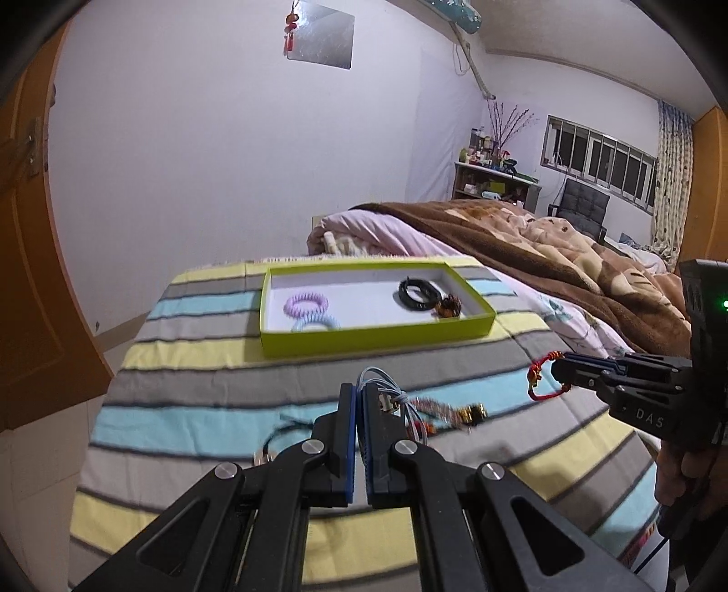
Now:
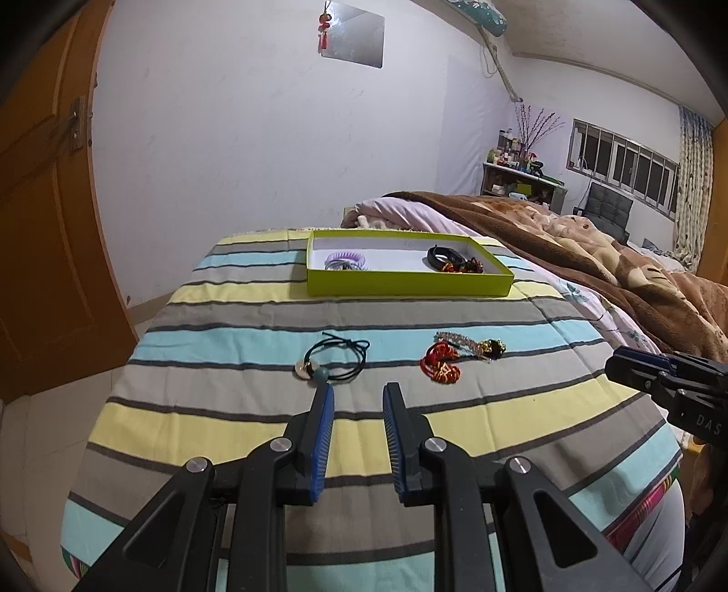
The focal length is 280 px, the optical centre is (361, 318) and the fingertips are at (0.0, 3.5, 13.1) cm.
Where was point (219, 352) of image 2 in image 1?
[175, 437]
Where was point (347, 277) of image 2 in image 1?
[306, 337]
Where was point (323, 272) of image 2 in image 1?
[279, 334]
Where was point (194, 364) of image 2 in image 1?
[151, 452]
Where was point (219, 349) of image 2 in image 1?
[174, 434]
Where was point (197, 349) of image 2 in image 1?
[152, 433]
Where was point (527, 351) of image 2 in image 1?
[511, 409]
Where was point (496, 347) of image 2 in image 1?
[476, 414]
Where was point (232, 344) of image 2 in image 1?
[186, 428]
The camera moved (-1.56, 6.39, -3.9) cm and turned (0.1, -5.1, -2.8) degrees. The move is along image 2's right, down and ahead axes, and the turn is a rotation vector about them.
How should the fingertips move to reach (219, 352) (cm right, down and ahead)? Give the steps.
In image 1: (175, 437)
Lens distortion: too large to triangulate
Depth: about 23.7 cm
Right of the camera: about -13.2 cm
Down from the camera: about 3.2 cm
From the fingertips = (right, down, depth) - fingertips = (-13.2, 3.2, 23.7) - (0.0, 3.5, 13.1) = (-13.2, -0.3, 10.6) cm
Between the fingers? no
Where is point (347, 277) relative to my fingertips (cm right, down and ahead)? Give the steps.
In image 1: (306, 337)
Lens distortion: small
Without the rotation = (306, 337) rotated by (-0.1, 5.1, 2.8) degrees = (331, 335)
Parallax in y = 335 - 277 = 58 px
Pixels from centre = 335 - 318 = 17 px
Depth = (focal length * move down - pixels from centre * move ahead) / parallax = (280 * 6.39 - 17 * (-3.9)) / 58 = (1789.2 - (-66.3)) / 58 = 1855.5 / 58 = 32.0 cm
Right of the camera = (x - centre x) * depth / focal length = (347 - 361) * 32.0 / 280 = -1.6 cm
Down from the camera = (y - centre y) * depth / focal length = (277 - 318) * 32.0 / 280 = -4.7 cm
From the fingertips = (right, down, depth) - fingertips = (-1.6, -4.7, 32.0) - (0.0, 3.5, 13.1) = (-1.6, -8.2, 18.9) cm
Between the fingers? no
